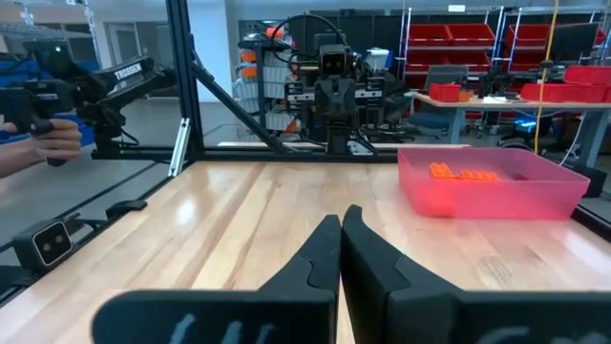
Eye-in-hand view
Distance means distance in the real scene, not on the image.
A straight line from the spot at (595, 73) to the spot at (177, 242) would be 114.3 inches long.
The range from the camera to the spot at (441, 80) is 109.7 inches.
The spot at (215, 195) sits 22.3 inches from the camera.
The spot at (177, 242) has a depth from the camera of 16.5 inches.
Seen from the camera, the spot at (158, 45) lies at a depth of 167.9 inches.
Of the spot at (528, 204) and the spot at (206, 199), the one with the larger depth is the spot at (206, 199).
